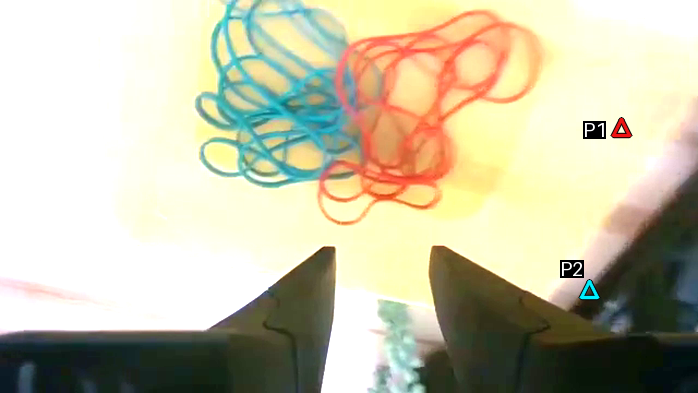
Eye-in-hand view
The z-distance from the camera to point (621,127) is 19.0 cm.
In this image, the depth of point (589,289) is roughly 24.6 cm.
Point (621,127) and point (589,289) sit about 11.9 cm from each other.
